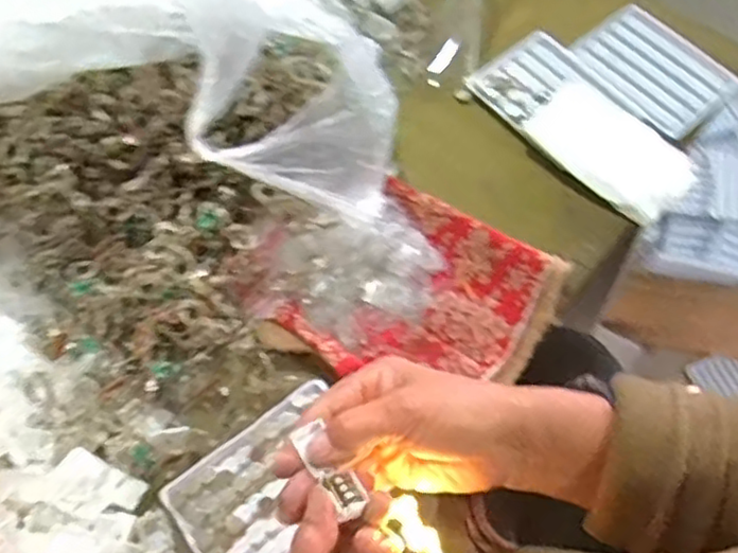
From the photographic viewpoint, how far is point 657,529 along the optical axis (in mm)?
351

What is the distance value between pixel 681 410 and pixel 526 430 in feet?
0.276

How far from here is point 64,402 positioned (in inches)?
19.07

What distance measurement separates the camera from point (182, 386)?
515 millimetres

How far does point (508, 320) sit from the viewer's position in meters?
0.504

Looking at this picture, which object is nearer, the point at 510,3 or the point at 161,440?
the point at 161,440

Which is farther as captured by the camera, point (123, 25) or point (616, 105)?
point (616, 105)

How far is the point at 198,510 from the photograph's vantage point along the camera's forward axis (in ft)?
1.524

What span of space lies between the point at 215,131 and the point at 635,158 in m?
0.336

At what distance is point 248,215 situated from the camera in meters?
0.562

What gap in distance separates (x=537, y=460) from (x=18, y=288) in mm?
394

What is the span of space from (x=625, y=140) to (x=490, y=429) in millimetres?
322

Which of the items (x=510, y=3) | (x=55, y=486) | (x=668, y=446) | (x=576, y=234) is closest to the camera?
(x=668, y=446)

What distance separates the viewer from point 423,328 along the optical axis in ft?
1.669

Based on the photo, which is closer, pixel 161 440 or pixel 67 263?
pixel 161 440

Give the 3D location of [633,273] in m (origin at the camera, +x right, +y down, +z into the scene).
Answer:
(0.377, -0.003, 0.966)

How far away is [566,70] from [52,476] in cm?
50.6

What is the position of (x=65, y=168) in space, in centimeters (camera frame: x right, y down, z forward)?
(-22.9, -8.2, 56.8)

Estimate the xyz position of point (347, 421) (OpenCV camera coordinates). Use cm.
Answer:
(-1.0, 7.5, 36.3)

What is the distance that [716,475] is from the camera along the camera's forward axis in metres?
0.344

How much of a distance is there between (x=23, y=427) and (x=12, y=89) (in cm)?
23.5

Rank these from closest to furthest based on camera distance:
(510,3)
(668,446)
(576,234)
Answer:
(668,446), (576,234), (510,3)

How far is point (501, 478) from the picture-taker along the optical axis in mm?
380
